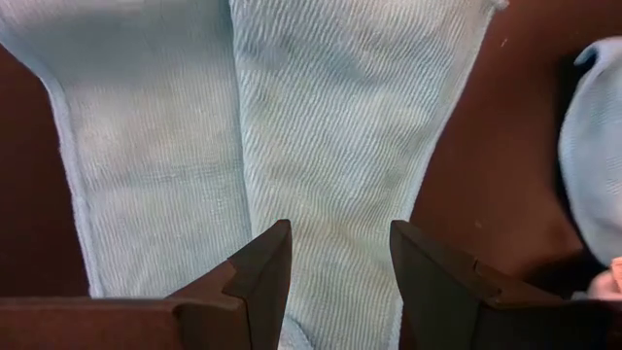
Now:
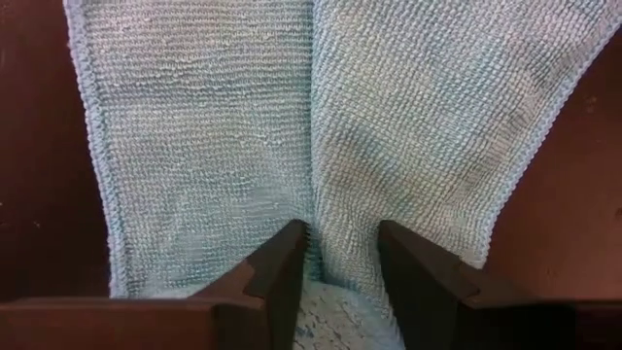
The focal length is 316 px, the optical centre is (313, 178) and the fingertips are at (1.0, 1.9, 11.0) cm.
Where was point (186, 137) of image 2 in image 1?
[151, 211]
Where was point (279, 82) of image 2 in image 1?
[220, 167]
